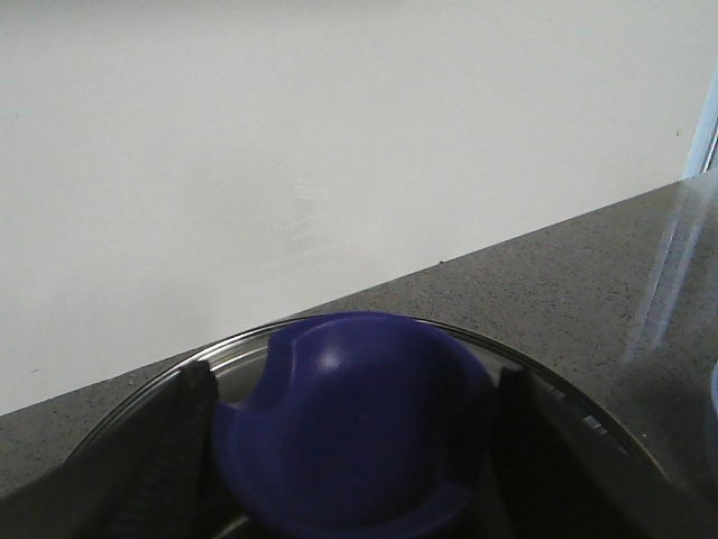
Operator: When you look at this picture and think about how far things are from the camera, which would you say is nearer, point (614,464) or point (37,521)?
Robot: Point (37,521)
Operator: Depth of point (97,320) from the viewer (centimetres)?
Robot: About 36.7 cm
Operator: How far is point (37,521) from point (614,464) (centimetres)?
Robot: About 7.3 cm
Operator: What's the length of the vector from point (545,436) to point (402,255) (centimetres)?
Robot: About 40.3 cm
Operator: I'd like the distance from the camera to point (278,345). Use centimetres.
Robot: About 13.6 cm
